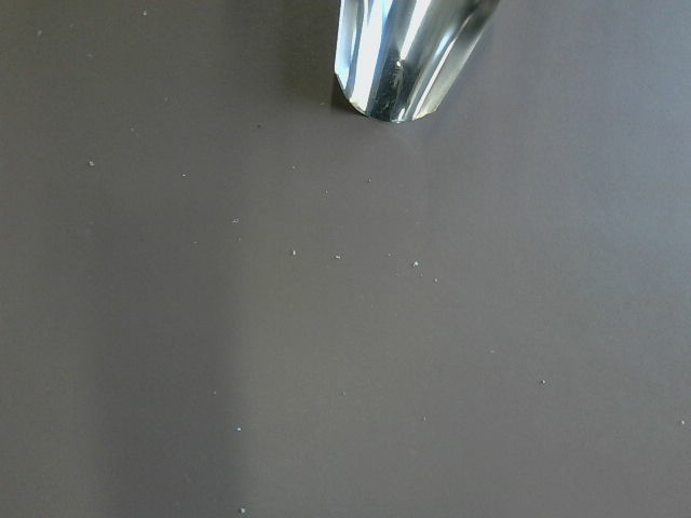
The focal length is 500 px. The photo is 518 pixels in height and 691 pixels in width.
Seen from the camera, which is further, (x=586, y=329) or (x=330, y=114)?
(x=586, y=329)

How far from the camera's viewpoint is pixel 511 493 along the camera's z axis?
0.351m

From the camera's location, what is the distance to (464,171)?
1.091 feet

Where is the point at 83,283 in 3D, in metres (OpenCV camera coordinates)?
(-0.168, 0.017, 0.319)

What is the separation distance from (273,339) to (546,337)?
187 millimetres

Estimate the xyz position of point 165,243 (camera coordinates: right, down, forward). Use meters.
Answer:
(-0.116, -0.009, 0.321)

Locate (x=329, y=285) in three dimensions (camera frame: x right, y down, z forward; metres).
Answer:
(-0.011, 0.019, 0.331)

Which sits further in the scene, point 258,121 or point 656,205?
point 656,205

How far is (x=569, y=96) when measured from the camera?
13.16 inches

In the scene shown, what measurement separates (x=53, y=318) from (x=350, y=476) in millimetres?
221

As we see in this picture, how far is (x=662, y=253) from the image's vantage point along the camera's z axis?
347 mm

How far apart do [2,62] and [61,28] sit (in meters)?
0.041

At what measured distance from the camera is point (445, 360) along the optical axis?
1.116 feet

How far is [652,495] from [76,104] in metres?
0.476

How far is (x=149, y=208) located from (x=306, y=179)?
4.00 inches

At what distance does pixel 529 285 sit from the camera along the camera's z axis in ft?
1.119

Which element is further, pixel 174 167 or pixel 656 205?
pixel 656 205

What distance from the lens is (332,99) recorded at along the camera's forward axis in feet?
1.059

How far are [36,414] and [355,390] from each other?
20.8 centimetres

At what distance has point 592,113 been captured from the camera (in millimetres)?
336

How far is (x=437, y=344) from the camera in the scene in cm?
33.9
